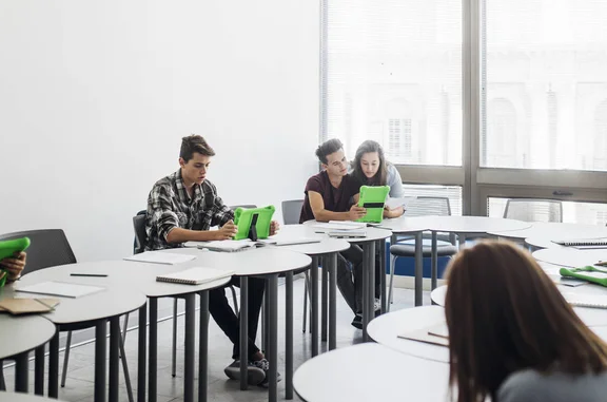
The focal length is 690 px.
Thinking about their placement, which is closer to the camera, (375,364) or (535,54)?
(375,364)

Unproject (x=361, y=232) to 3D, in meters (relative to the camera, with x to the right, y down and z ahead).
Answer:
(0.34, 0.18, 3.99)

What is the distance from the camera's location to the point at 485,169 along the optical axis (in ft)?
19.7

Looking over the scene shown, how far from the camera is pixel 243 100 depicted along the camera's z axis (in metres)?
5.65

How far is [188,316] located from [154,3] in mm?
2707

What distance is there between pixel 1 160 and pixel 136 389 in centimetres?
139

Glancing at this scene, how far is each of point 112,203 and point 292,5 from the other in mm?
2895

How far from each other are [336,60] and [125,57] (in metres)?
2.73

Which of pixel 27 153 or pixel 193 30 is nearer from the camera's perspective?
pixel 27 153

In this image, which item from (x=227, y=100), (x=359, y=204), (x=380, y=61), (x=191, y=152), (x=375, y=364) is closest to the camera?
(x=375, y=364)

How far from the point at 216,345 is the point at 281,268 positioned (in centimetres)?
160

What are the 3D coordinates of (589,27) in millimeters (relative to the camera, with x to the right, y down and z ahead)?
(2293, -1385, 5516)

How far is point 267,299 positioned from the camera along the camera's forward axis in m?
3.20

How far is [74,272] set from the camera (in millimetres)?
2795

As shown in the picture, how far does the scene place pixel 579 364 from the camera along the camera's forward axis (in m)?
1.09

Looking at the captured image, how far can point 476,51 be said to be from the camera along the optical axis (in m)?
5.95

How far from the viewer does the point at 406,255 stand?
510cm

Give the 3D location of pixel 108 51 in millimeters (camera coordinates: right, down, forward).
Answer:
(-1217, -932, 4285)

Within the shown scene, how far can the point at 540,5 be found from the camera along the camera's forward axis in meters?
5.70

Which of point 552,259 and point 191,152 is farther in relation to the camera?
point 191,152

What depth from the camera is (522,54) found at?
579 cm

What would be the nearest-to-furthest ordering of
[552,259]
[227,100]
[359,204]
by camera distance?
[552,259] → [359,204] → [227,100]

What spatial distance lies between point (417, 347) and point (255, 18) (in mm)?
4456
